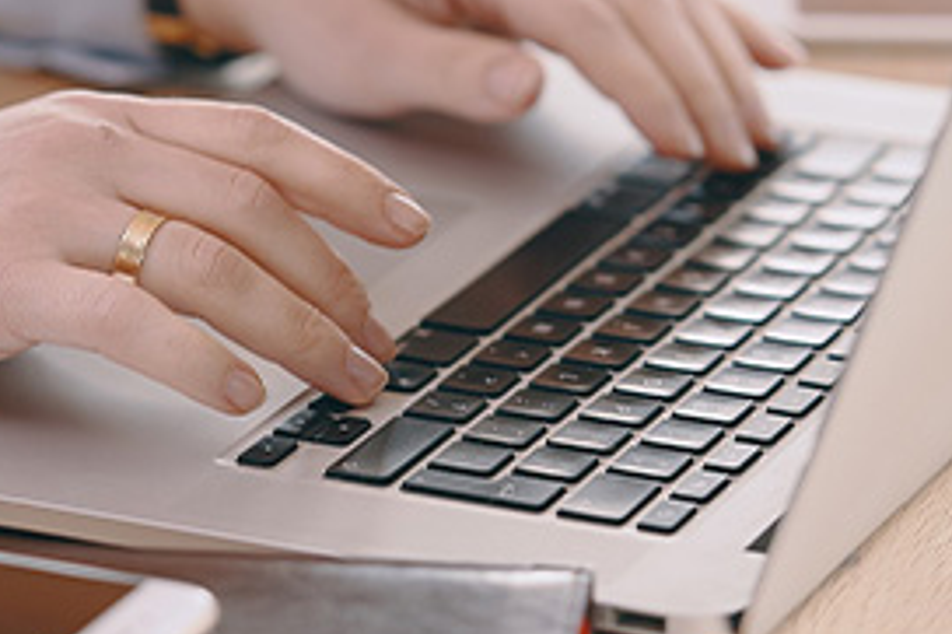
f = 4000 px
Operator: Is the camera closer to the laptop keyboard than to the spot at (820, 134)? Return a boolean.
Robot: True
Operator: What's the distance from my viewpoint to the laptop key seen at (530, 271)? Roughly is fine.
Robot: ~96 centimeters
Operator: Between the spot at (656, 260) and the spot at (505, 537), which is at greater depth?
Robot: The spot at (656, 260)
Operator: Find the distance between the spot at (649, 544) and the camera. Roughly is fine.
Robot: ~82 centimeters
